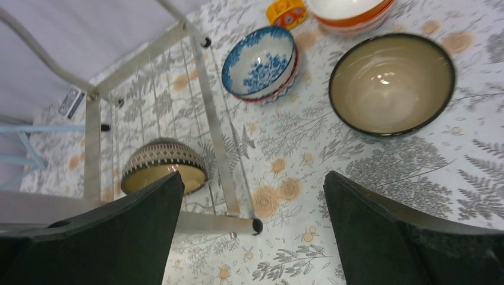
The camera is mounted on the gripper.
Taken left-right from the claw, the orange toy is located 5 centimetres to the right.
For the fingertips to be even with the blue-and-white floral ceramic bowl located at <258, 67>, the arm must advance 28 centimetres.
The forward offset of the orange toy from the gripper's fingertips along the approach axis is 34 centimetres.
